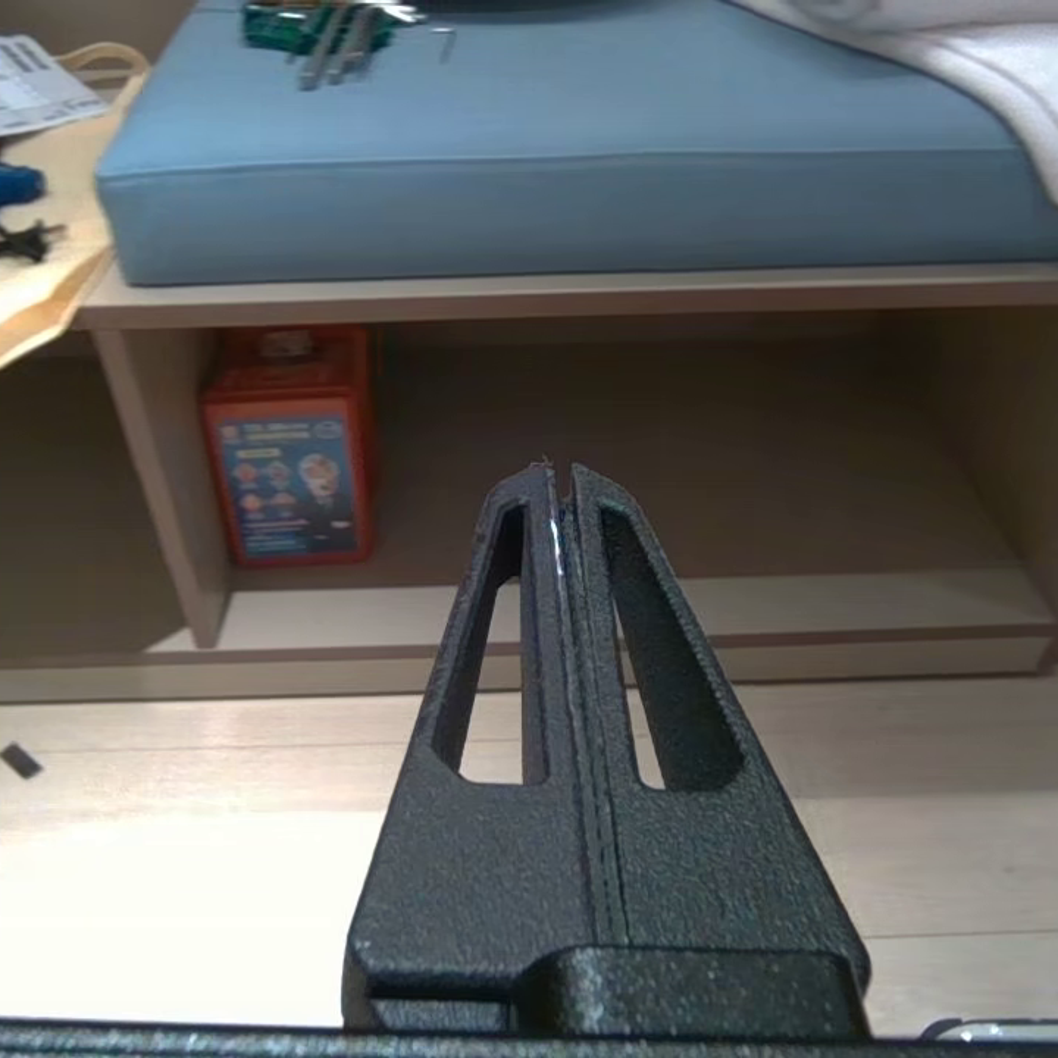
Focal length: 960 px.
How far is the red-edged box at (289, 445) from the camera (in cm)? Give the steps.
Actual size ≈ 14.6 cm
Edges: (209, 449), (372, 442)
Size in pixels = √((372 - 209)² + (449 - 442)²) = 163 px
Distance = focal length × actual size / size in pixels = 960 × 14.6 / 163 = 86.0 cm
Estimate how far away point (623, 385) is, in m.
1.149
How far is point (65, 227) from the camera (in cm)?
71.6
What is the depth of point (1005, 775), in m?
0.853
